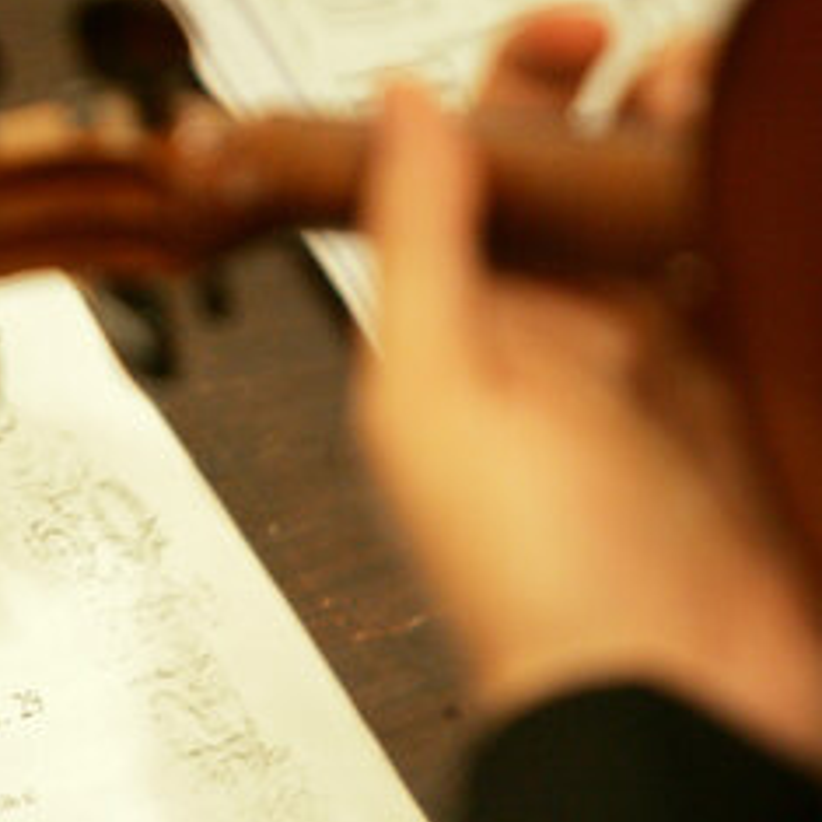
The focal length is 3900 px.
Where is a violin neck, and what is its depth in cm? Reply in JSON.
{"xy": [522, 187], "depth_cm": 73.4}
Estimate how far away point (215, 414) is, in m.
0.90
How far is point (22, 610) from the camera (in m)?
0.85
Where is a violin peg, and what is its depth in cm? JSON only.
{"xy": [134, 50], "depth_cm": 74.4}
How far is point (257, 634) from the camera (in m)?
0.86
